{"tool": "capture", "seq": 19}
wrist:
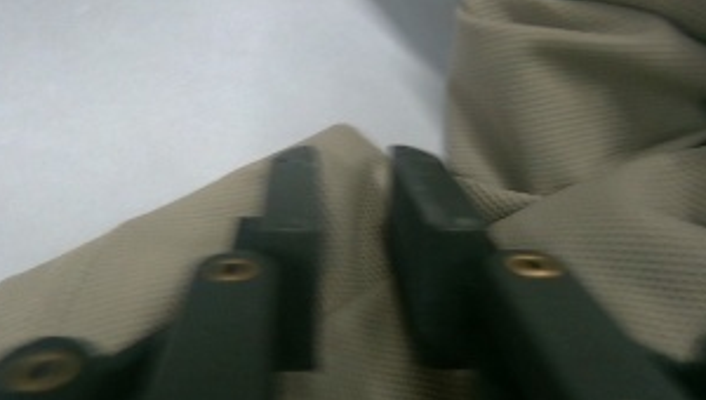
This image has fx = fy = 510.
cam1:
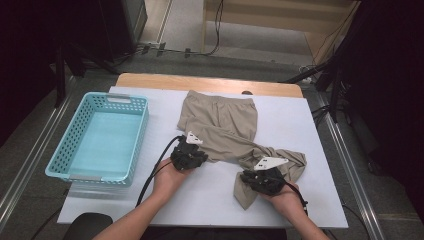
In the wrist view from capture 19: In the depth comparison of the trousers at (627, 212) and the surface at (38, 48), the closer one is the trousers at (627, 212).
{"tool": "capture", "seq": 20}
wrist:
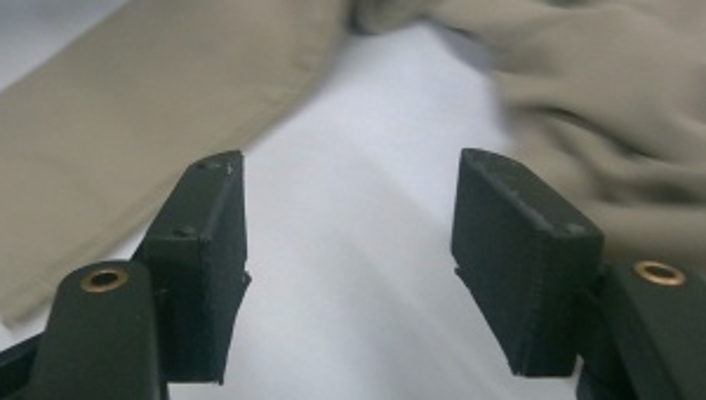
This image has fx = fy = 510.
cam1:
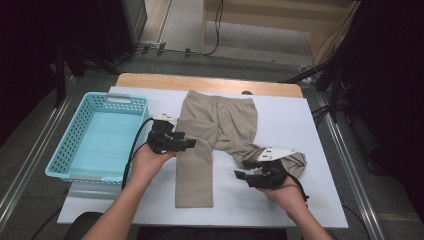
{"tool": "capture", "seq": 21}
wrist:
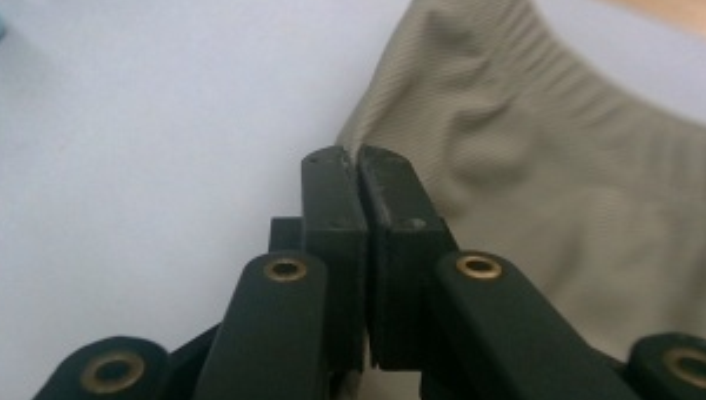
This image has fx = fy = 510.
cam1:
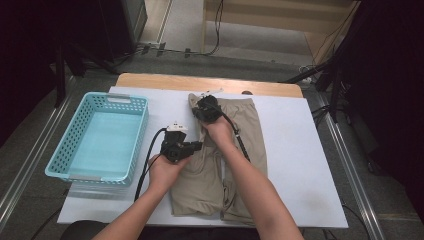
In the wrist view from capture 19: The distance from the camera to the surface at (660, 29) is 0.10 meters.
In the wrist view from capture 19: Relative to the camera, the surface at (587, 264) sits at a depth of 0.09 meters.
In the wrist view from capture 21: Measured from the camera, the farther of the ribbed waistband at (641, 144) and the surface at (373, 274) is the ribbed waistband at (641, 144).
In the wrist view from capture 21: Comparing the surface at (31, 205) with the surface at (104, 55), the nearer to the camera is the surface at (31, 205).
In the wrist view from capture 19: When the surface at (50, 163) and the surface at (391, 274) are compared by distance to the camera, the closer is the surface at (391, 274).
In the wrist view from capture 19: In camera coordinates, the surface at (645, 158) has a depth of 0.10 meters.
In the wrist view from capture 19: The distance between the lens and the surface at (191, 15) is 0.13 meters.
